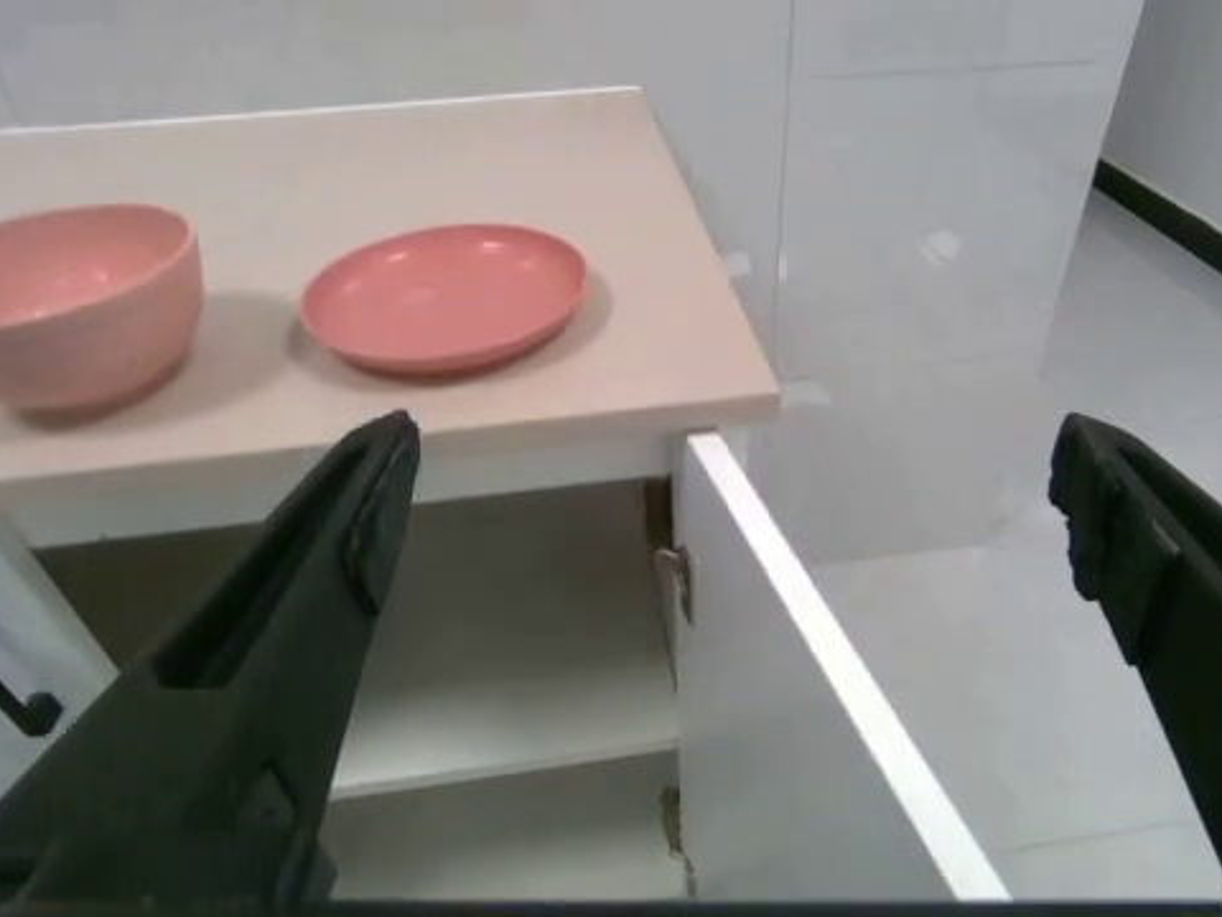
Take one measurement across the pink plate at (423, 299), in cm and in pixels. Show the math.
Actual size ≈ 15.9 cm
Edge pixels: (304, 299), (579, 299)
Size in pixels = 579 − 304 = 275 px
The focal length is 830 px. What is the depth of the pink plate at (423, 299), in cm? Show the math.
Distance from the camera = focal length × actual size / size in pixels = 830 × 15.9 / 275 = 48.0 cm
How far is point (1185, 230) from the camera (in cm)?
182.4
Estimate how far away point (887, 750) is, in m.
0.28
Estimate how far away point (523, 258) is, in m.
0.53
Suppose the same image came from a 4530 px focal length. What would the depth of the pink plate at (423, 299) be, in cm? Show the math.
Distance from the camera = focal length × actual size / size in pixels = 4530 × 15.9 / 275 = 261.9 cm
